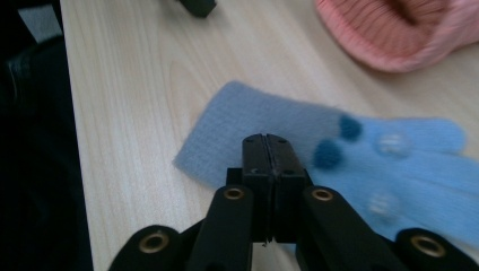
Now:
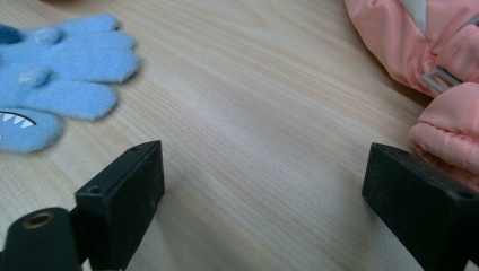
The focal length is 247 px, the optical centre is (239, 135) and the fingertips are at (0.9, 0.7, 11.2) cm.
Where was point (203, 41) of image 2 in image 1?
out of view
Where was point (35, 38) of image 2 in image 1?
[382, 146]
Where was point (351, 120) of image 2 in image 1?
out of view
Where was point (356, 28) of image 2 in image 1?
out of view
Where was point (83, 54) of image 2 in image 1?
[437, 192]
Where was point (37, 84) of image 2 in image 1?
[391, 220]
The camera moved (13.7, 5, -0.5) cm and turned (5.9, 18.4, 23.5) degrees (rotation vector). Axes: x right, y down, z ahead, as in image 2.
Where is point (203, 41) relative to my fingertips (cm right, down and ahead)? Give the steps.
In image 1: out of view, so can't triangulate
Estimated depth ~ 14.5 cm
Right of the camera = (x - centre x) * depth / focal length = (203 - 239) * 14.5 / 247 = -2.1 cm
Down from the camera = (y - centre y) * depth / focal length = (41 - 135) * 14.5 / 247 = -5.5 cm
From the fingertips = (right, down, depth) - fingertips = (-2.1, -5.5, 14.5) - (0.9, 0.7, 11.2) = (-3.0, -6.2, 3.3) cm
If I closed now, would that point be between the fingertips? no
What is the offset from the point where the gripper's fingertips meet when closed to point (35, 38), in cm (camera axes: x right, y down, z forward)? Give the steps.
In image 1: (382, 146)
Lens distortion: small
Without the rotation = (382, 146) rotated by (-5.9, -18.4, -23.5) degrees = (290, 132)
Shift in x = 290 - 35 = 255 px
Pixels from centre = 290 - 239 = 51 px
Depth = (focal length * move right - pixels from centre * move ahead) / shift = (247 * 13.7 - 51 * (-0.5)) / 255 = (3383.9 - (-25.5)) / 255 = 3409.4 / 255 = 13.4 cm
Right of the camera = (x - centre x) * depth / focal length = (35 - 239) * 13.4 / 247 = -11.1 cm
Down from the camera = (y - centre y) * depth / focal length = (38 - 135) * 13.4 / 247 = -5.3 cm
From the fingertips = (right, down, depth) - fingertips = (-11.1, -5.3, 13.4) - (0.9, 0.7, 11.2) = (-12.0, -6.0, 2.2) cm
If I closed now, would that point be between the fingertips? no
